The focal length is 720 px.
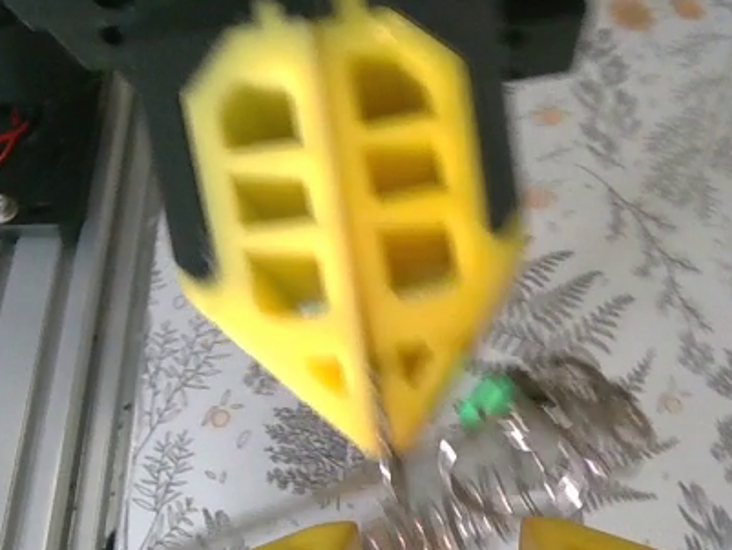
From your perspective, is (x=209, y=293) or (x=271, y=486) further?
(x=271, y=486)

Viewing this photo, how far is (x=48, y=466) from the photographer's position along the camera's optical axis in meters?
0.312

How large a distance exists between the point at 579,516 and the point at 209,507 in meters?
0.154

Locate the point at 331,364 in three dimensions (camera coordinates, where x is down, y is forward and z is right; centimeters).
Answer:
(1.3, 10.6, -0.5)

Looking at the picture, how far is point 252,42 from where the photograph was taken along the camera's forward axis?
101 mm

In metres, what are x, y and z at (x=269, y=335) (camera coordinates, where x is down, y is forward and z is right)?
(0.009, 0.105, -0.014)

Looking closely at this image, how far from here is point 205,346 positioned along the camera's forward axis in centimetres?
33.6

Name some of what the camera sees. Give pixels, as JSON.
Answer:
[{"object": "green-headed key", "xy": [479, 399]}]

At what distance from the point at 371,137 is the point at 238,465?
238 mm

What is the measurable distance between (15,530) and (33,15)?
248 mm

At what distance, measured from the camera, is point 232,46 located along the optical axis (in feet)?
0.335

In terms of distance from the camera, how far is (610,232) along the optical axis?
359mm

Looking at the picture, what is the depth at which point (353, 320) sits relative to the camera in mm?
102

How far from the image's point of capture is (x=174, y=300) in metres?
0.348

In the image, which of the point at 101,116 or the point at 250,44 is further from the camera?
the point at 101,116

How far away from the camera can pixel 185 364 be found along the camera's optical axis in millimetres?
332

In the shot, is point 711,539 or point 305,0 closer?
point 305,0

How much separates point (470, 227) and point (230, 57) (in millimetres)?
41
